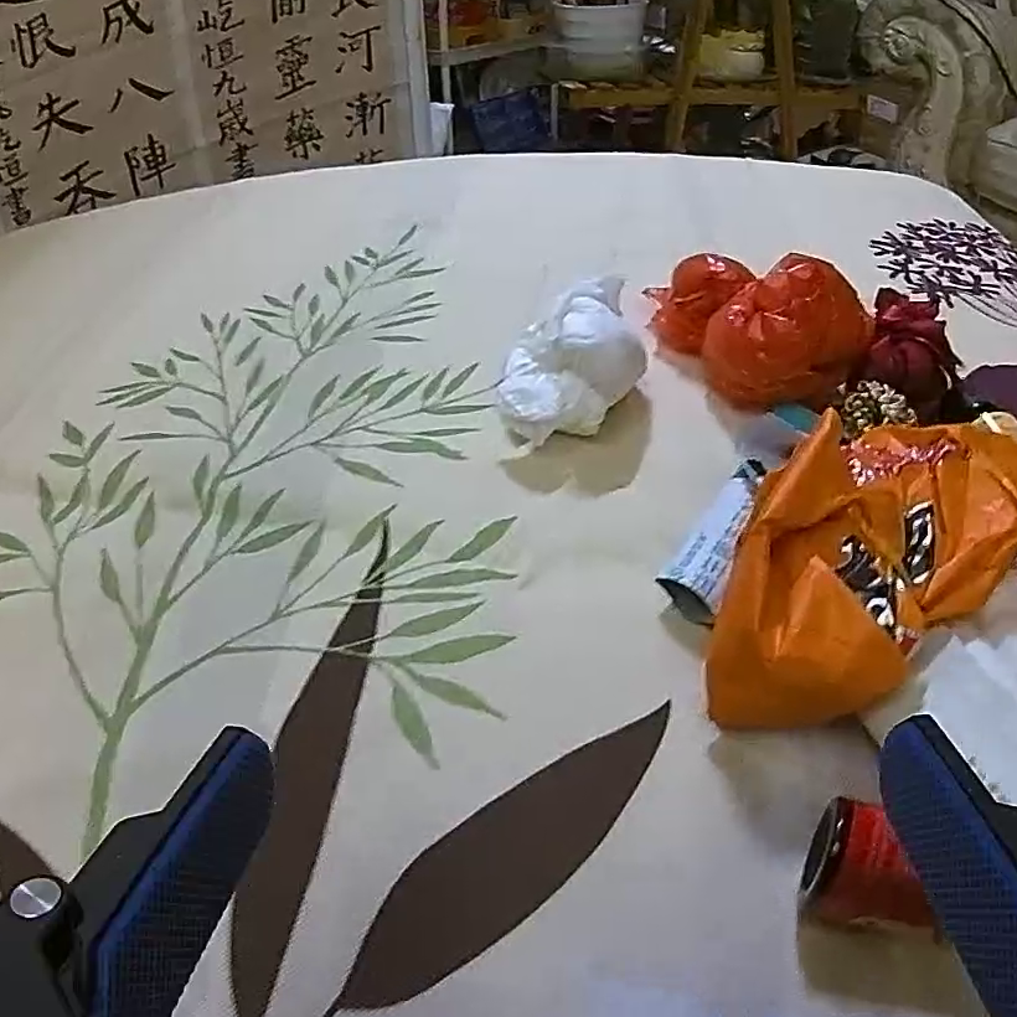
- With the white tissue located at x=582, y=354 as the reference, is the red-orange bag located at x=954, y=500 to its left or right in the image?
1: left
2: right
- 2: right
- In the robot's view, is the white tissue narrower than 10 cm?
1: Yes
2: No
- 1: Yes
